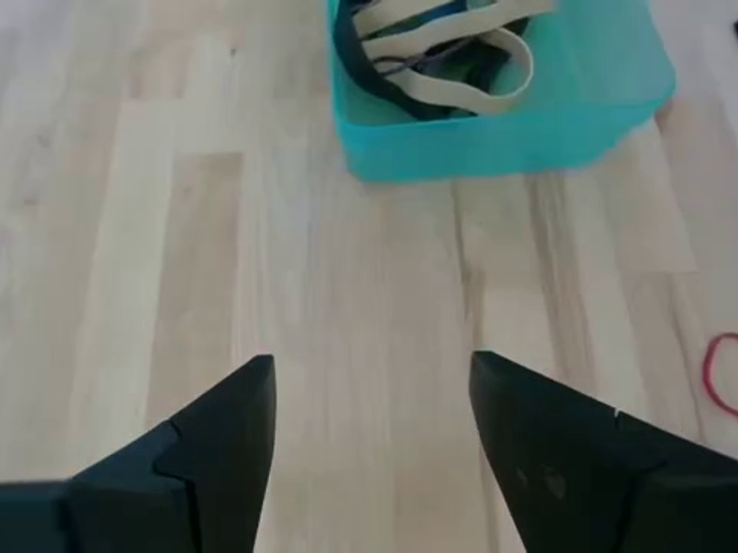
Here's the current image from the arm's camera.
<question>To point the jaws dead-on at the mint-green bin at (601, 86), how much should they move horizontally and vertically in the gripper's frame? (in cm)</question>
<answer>17.4cm right, then 6.5cm up.</answer>
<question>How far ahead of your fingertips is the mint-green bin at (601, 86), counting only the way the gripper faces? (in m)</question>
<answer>Roughly 0.257m.</answer>
